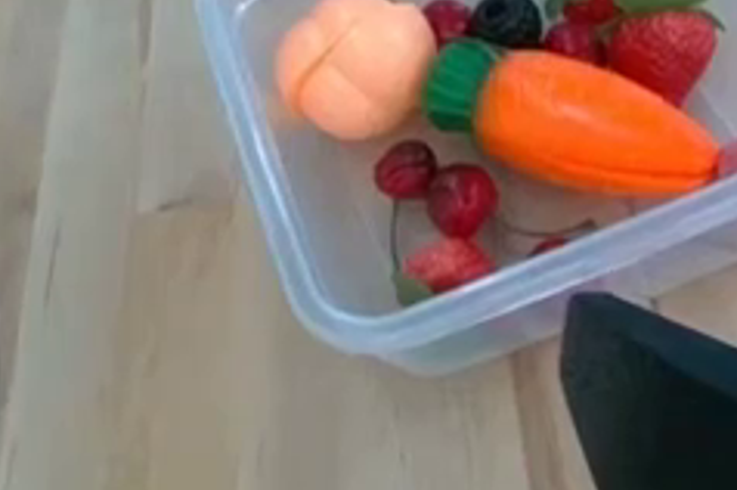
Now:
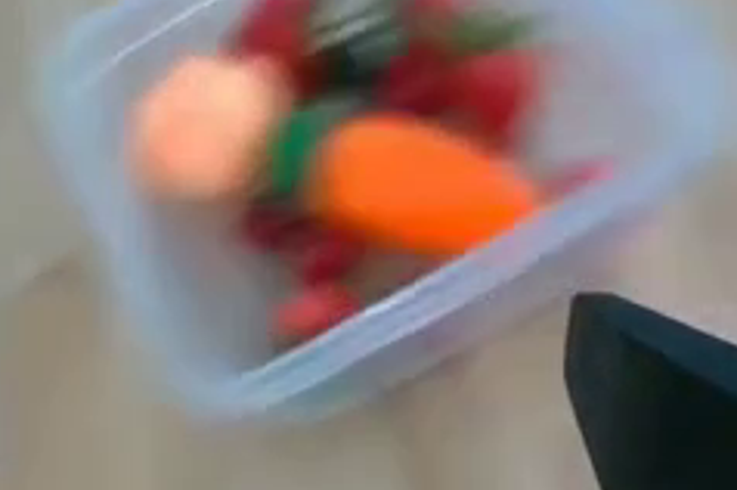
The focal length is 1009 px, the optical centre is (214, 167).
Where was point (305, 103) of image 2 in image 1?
[464, 48]
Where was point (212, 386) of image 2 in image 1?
[348, 323]
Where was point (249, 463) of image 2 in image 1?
[366, 406]
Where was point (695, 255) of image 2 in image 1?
out of view
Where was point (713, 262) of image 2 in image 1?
out of view
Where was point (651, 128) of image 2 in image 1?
out of view
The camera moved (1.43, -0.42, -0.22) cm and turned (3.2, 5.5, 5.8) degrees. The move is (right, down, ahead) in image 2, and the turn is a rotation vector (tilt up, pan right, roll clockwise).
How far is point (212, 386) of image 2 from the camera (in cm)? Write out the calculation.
Same point in image 1: (348, 323)
Lens distortion: small
Without the rotation = (348, 323) rotated by (-3.2, -5.5, -5.8) degrees = (269, 370)
Shift in x = 269 - 212 = 57 px
Pixels from centre = 269 - 214 = 55 px
Depth = (focal length * move right - pixels from centre * move ahead) / shift = (1009 * 1.43 - 55 * (-0.22)) / 57 = (1442.87 - (-12.1)) / 57 = 1454.97 / 57 = 25.5 cm
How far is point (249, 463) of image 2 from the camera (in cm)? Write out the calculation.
Same point in image 1: (366, 406)
Lens distortion: small
Without the rotation = (366, 406) rotated by (-3.2, -5.5, -5.8) degrees = (296, 451)
Shift in x = 296 - 249 = 47 px
Pixels from centre = 296 - 214 = 82 px
Depth = (focal length * move right - pixels from centre * move ahead) / shift = (1009 * 1.43 - 82 * (-0.22)) / 47 = (1442.87 - (-18.04)) / 47 = 1460.91 / 47 = 31.1 cm
